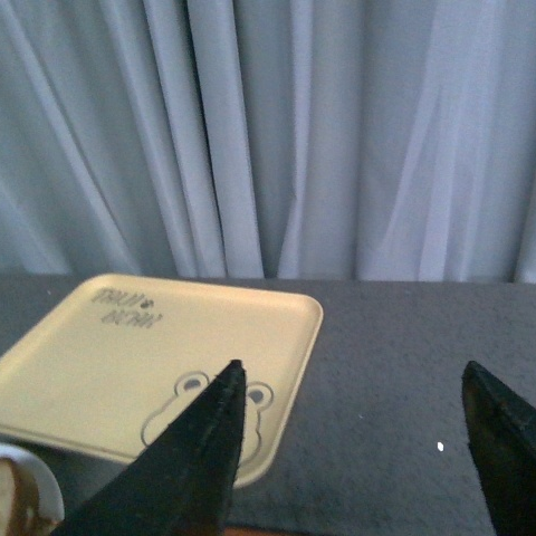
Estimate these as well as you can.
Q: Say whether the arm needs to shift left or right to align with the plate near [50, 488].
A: left
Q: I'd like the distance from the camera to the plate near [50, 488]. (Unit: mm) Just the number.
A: 328
